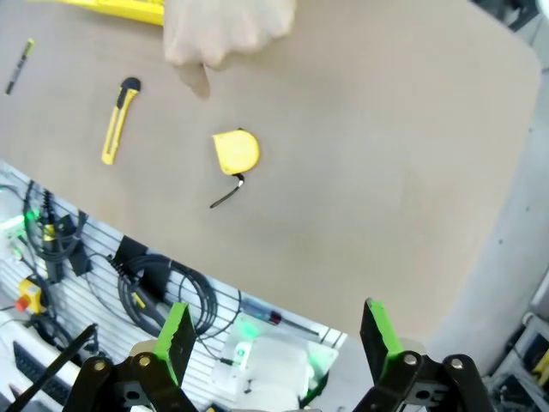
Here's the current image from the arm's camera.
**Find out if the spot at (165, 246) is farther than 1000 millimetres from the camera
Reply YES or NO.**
NO

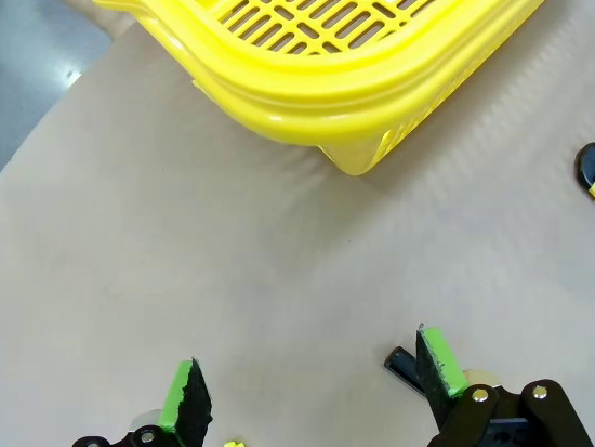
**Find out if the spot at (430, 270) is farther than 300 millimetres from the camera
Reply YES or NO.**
NO

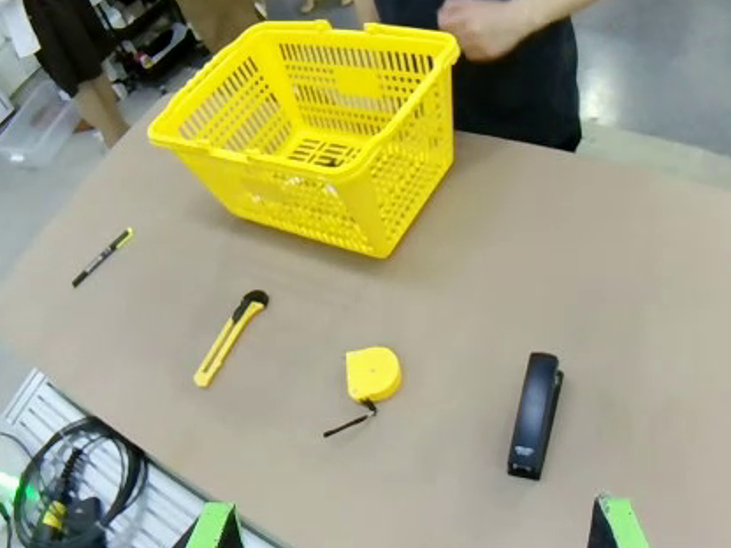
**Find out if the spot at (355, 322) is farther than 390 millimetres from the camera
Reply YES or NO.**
YES

